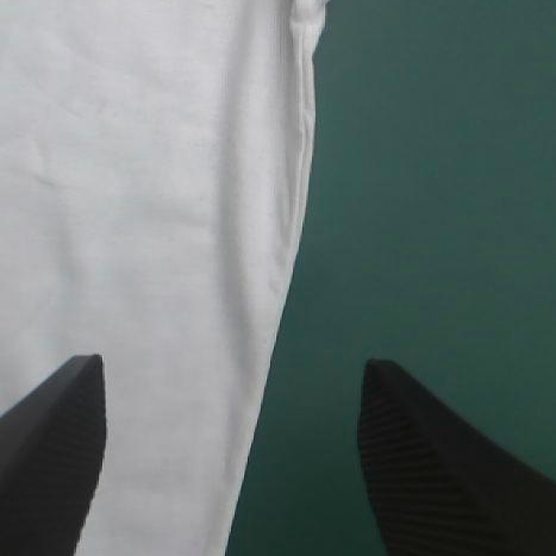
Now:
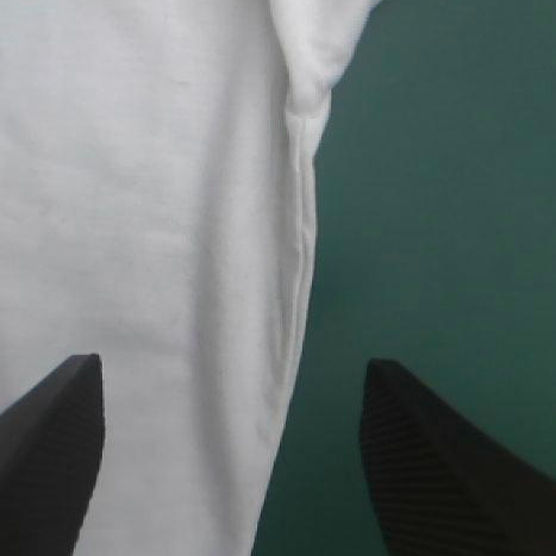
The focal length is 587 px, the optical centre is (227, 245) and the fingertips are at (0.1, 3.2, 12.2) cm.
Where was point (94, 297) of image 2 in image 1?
[138, 178]
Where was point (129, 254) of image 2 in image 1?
[166, 143]
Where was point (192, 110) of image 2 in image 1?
[216, 27]
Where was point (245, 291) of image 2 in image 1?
[259, 170]
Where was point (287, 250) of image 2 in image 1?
[292, 136]
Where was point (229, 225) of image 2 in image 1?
[246, 115]
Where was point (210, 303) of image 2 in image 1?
[231, 180]
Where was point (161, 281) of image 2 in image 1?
[192, 165]
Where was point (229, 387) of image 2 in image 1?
[246, 249]
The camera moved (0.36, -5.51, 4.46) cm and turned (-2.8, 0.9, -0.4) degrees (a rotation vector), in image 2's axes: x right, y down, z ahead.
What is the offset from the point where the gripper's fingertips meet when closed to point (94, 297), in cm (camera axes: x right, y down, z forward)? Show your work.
In image 1: (138, 178)
Lens distortion: small
Corrected for the turn = (138, 178) rotated by (2.8, -0.9, 0.4) degrees = (128, 148)
Parallax in y = 148 - 297 = -149 px
Pixels from centre = 148 - 245 = -97 px
Depth = (focal length · move down - pixels from centre · move ahead) / parallax = (587 · (-5.51) - (-97) · 4.46) / (-149) = (-3234.37 - (-432.62)) / (-149) = -2801.75 / (-149) = 18.8 cm
Right of the camera = (x - centre x) · depth / focal length = (94 - 227) · 18.8 / 587 = -4.3 cm
Down from the camera = (y - centre y) · depth / focal length = (297 - 245) · 18.8 / 587 = 1.7 cm
From the fingertips = (right, down, depth) - fingertips = (-4.3, 1.7, 18.8) - (0.1, 3.2, 12.2) = (-4.4, -1.5, 6.6) cm
Between the fingers? no
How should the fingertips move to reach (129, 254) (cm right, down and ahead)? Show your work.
In image 1: (166, 143)
Lens distortion: small
Corrected for the turn = (166, 143) rotated by (2.8, -0.9, 0.4) degrees = (157, 112)
Parallax in y = 112 - 254 = -142 px
Pixels from centre = 112 - 245 = -133 px
Depth = (focal length · move down - pixels from centre · move ahead) / parallax = (587 · (-5.51) - (-133) · 4.46) / (-142) = (-3234.37 - (-593.18)) / (-142) = -2641.19 / (-142) = 18.6 cm
Right of the camera = (x - centre x) · depth / focal length = (129 - 227) · 18.6 / 587 = -3.1 cm
Down from the camera = (y - centre y) · depth / focal length = (254 - 245) · 18.6 / 587 = 0.3 cm
From the fingertips = (right, down, depth) - fingertips = (-3.1, 0.3, 18.6) - (0.1, 3.2, 12.2) = (-3.2, -2.9, 6.4) cm
Between the fingers? no
